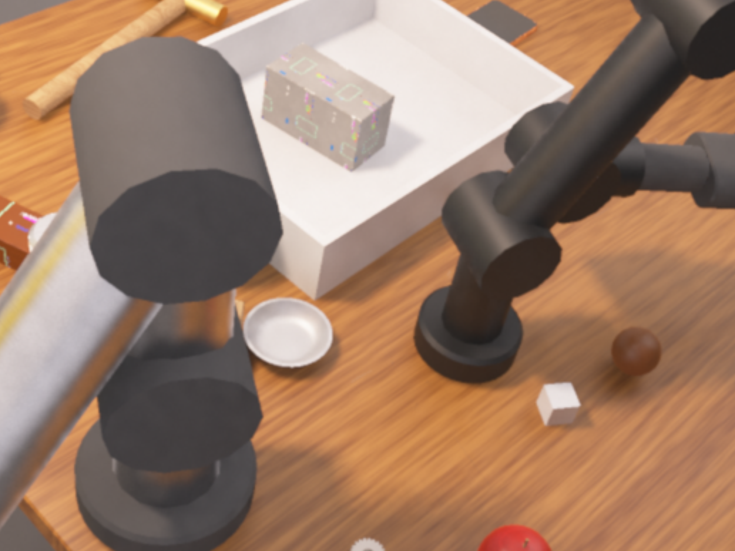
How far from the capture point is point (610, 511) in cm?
97.2

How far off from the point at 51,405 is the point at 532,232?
42.0cm

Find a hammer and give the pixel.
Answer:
(143,26)

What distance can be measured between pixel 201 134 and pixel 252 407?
0.746 ft

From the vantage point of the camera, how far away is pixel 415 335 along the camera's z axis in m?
1.061

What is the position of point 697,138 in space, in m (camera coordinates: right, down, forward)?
(0.313, -0.130, 1.071)

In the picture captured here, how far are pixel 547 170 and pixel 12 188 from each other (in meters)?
0.543

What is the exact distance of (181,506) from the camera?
2.871ft

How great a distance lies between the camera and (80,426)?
0.952 m

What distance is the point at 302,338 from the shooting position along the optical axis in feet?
3.437

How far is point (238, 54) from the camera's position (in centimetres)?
126.4

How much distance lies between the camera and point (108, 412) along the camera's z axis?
0.742 m

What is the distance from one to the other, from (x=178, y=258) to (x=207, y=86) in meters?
0.101

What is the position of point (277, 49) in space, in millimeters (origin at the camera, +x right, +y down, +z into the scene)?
(-105, -262, 1313)

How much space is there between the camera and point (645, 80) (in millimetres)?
858
